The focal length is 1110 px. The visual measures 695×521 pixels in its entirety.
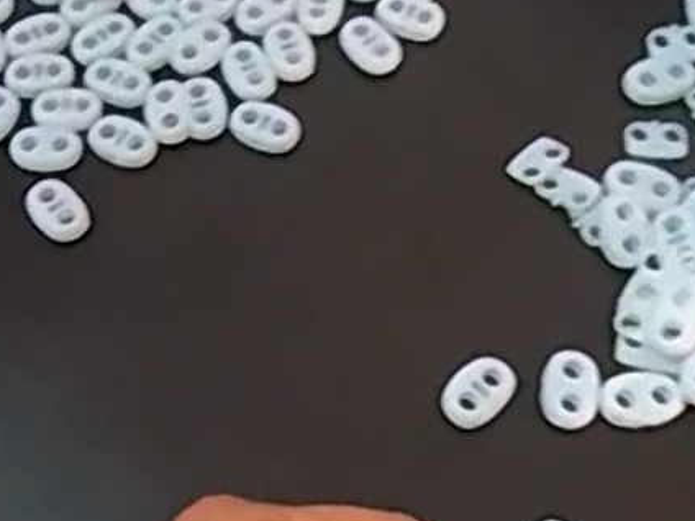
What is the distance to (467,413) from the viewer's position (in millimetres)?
319

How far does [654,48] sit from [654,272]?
84 mm

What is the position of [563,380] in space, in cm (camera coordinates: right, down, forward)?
(6.0, 3.4, 32.3)

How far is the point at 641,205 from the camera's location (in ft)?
1.149

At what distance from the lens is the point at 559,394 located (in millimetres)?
323

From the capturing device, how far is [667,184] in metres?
0.356

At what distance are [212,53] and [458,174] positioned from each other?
0.298ft

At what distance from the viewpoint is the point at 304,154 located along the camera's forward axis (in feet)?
1.174

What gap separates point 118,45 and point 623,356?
189mm

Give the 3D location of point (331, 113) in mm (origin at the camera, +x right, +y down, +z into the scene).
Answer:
(-5, -48, 365)

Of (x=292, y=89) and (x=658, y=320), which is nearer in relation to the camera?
(x=658, y=320)

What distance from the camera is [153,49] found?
36.9 cm

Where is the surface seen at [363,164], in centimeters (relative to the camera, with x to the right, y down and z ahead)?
(0.5, -3.0, 35.9)

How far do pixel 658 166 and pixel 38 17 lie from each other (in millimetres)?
208

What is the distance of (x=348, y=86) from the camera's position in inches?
14.64

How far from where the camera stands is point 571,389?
32.3cm

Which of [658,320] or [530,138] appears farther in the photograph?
[530,138]

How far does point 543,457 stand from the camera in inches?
12.65

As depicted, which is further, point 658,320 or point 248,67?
point 248,67

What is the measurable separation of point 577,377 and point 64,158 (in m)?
0.171

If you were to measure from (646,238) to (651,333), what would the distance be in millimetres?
31
